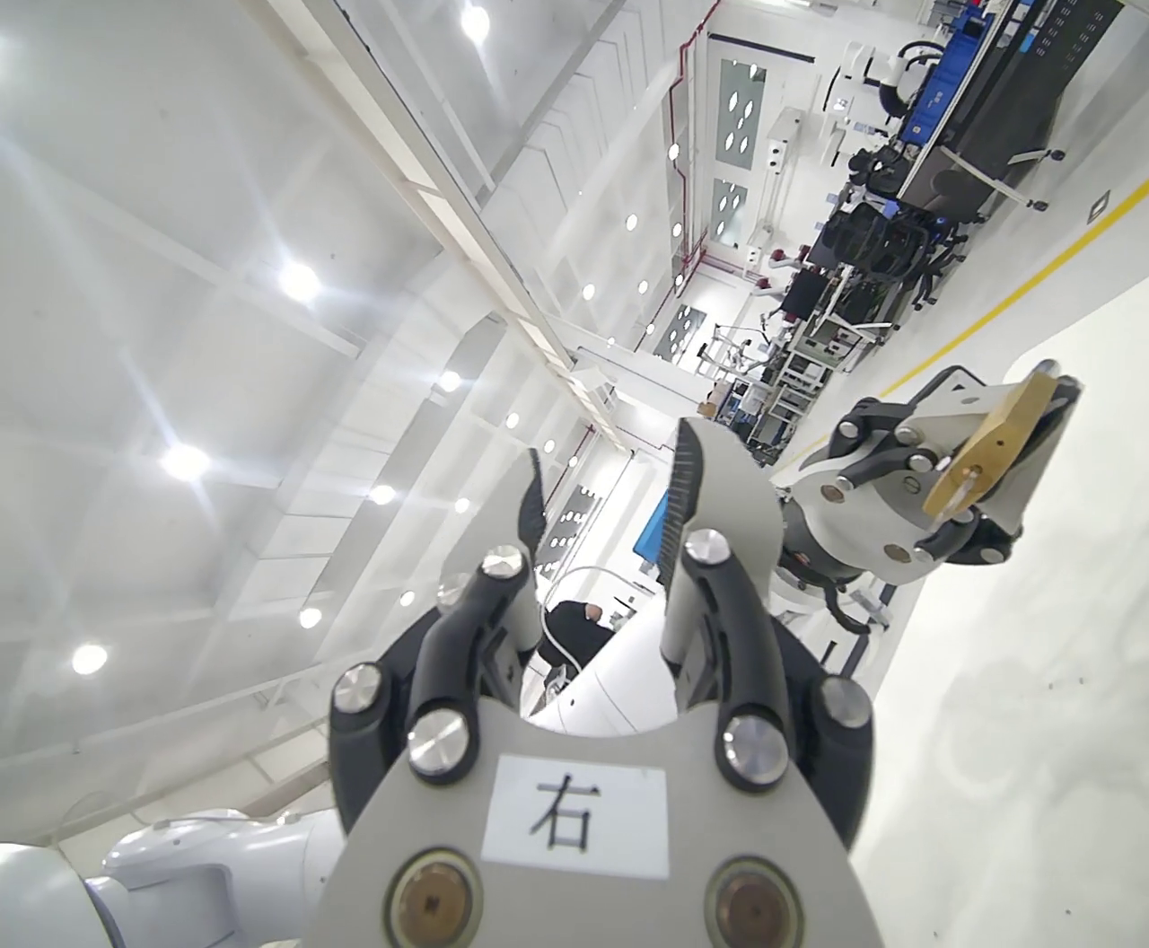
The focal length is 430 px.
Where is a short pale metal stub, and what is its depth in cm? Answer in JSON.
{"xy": [968, 481], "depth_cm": 13.6}
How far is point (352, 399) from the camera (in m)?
3.383
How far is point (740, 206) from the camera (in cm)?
595.7
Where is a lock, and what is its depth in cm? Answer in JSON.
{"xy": [996, 437], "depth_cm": 12.6}
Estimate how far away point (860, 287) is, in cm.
422.1
